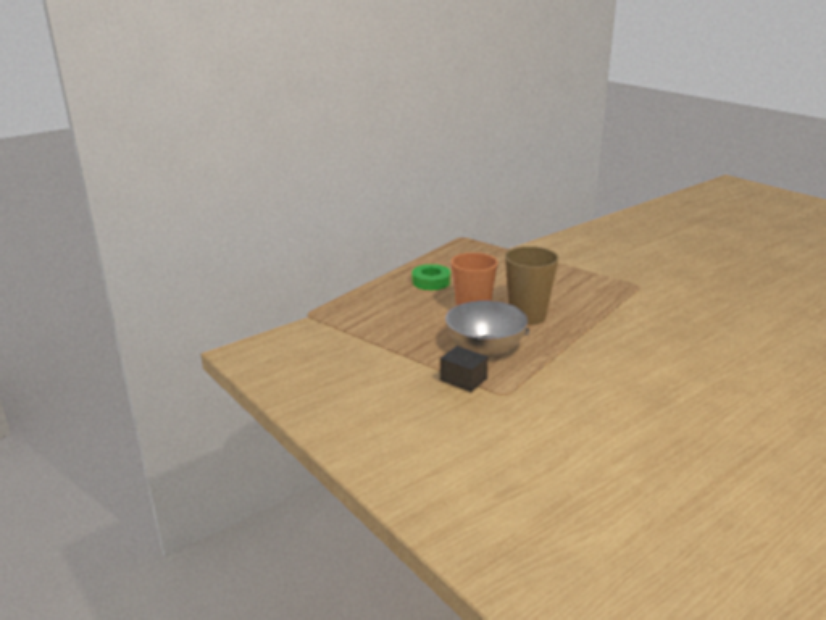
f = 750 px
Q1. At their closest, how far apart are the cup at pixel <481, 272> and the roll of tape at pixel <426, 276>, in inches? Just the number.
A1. 3

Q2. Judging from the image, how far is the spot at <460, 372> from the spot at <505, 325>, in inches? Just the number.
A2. 6

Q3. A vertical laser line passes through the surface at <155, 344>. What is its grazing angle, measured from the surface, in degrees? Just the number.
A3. 0

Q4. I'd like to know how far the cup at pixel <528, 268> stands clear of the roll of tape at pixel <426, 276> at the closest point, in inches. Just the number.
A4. 5

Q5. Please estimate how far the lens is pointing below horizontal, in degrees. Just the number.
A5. 27

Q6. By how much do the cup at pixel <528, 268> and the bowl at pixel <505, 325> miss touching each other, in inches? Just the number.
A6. 1

